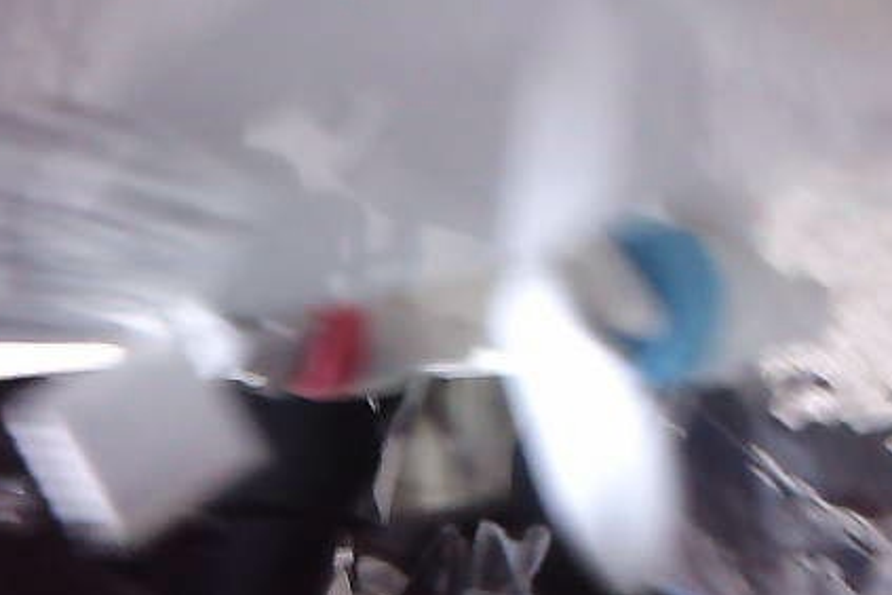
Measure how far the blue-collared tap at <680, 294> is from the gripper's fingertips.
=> 0.053 m
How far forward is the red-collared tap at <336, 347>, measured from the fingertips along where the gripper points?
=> 0.097 m
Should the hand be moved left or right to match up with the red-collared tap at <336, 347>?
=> left
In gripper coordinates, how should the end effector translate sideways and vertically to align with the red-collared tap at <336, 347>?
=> 0.041 m to the left and 0.063 m down
